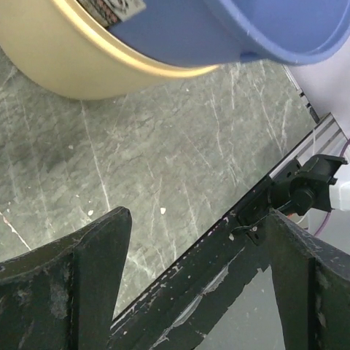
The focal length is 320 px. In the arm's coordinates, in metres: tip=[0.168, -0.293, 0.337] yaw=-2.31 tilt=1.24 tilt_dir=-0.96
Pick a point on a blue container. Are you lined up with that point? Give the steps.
Blue container: at (253, 30)
Spot straight below the gripper: (74, 248)
Error right in the image ~ 0.019 m
Error up in the image ~ 0.097 m
Image right, in the arm's axes = (cos(yaw), sin(yaw)) = (cos(-2.31), sin(-2.31)) = (-0.674, -0.739)
Image up, in the arm's axes = (-sin(yaw), cos(yaw)) = (0.739, -0.674)
Move = error right * image right + error up * image up = 0.019 * (-0.674, -0.739) + 0.097 * (0.739, -0.674) = (0.059, -0.079) m
New position = tip + move = (0.168, -0.293) + (0.059, -0.079) = (0.227, -0.372) m
Length of the move = sqrt(0.059**2 + (-0.079)**2) = 0.099 m
Lined up (within 0.02 m)? 0.099 >= 0.02, so no
